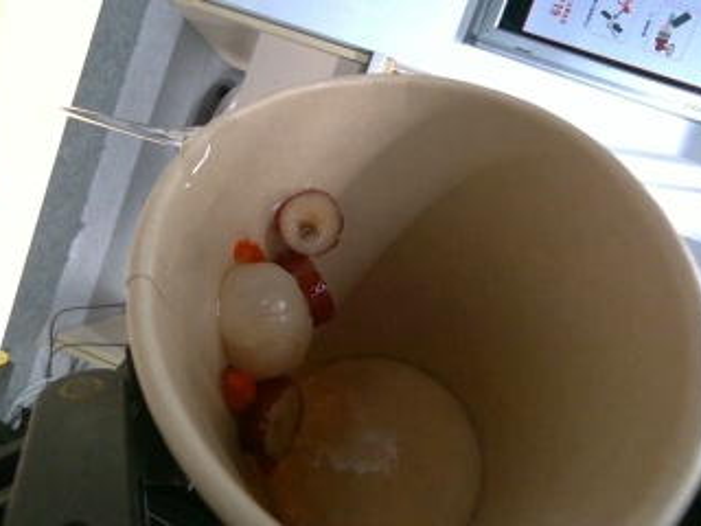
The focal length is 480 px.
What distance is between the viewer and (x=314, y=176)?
4.20 inches

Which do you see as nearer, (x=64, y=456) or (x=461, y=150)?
(x=64, y=456)

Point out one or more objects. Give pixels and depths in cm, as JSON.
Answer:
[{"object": "cup", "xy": [529, 272], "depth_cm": 10.2}]

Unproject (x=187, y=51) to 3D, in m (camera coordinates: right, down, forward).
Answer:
(-0.585, -0.758, 1.678)

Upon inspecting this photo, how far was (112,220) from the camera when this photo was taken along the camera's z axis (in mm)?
1608

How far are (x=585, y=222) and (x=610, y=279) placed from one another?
0.037 ft

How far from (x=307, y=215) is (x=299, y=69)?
4.820ft

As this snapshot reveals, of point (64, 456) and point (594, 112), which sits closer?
point (64, 456)

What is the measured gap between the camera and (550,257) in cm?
9.6

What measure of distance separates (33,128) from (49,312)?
4.306 feet

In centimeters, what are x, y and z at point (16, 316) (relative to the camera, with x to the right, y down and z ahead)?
(-96.4, 15.5, 132.7)

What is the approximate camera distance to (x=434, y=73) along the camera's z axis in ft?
4.692

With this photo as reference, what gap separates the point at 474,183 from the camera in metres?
0.107

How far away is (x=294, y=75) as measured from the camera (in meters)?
1.454

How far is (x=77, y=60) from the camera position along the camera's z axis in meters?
0.404

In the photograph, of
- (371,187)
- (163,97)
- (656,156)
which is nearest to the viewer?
(371,187)

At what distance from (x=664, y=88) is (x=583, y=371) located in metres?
1.599

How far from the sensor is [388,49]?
142.4cm
